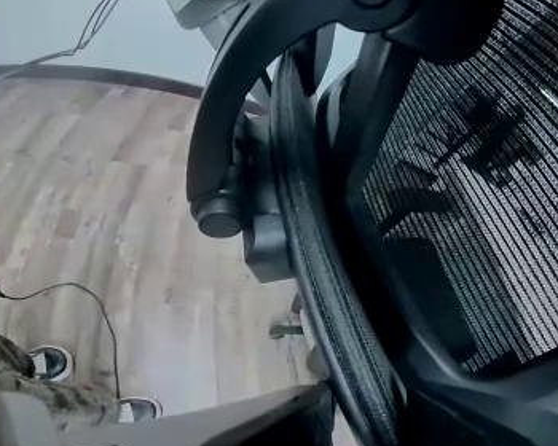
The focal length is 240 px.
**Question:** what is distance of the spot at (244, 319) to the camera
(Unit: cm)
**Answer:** 92.7 cm.

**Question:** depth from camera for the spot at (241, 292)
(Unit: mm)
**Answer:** 990 mm.

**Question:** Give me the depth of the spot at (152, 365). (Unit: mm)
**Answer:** 746 mm.

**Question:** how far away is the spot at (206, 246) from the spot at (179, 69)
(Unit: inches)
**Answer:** 51.6 in.

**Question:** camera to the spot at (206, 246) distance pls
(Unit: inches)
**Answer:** 42.0 in.

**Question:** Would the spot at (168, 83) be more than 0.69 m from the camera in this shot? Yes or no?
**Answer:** Yes.

